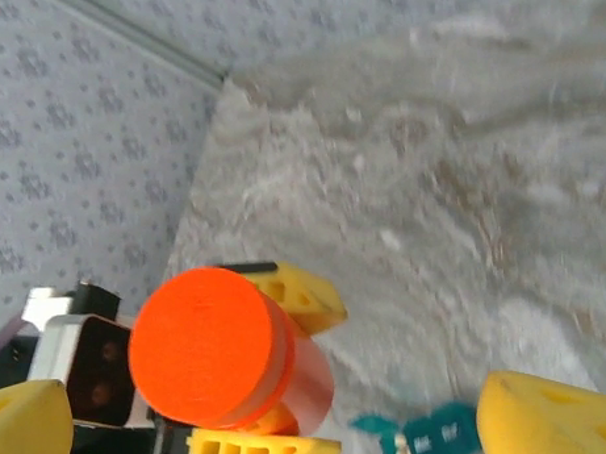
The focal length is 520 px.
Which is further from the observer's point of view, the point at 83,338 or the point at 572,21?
the point at 572,21

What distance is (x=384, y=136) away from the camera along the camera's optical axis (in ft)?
1.930

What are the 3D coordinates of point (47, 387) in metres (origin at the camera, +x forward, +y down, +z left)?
(0.085, 0.027, 0.043)

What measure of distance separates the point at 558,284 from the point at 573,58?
0.201 meters

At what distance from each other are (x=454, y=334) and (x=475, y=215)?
0.361 ft

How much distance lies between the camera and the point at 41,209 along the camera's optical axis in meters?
0.766

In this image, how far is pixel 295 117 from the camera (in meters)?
0.719

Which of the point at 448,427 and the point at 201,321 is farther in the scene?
the point at 448,427

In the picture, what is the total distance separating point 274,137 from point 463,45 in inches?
11.58

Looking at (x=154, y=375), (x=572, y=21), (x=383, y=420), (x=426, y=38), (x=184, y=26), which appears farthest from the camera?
(x=184, y=26)

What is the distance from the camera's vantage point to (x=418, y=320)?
19.36 inches

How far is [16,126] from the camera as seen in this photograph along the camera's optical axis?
2.401 ft

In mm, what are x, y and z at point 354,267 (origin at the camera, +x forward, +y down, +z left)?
(564, 44, -55)

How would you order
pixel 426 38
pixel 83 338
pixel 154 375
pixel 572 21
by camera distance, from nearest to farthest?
pixel 154 375 → pixel 83 338 → pixel 572 21 → pixel 426 38

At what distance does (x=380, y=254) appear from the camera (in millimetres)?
545

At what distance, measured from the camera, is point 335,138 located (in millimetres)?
645

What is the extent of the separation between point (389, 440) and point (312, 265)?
22.2 cm

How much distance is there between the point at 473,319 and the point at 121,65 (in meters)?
0.684

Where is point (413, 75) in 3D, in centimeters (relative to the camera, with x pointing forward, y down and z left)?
(58.4, -17.2, -12.5)

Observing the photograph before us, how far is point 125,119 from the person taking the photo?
0.843 meters

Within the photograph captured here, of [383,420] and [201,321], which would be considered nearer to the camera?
[201,321]

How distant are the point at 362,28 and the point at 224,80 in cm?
33.8

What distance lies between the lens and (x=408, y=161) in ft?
1.821
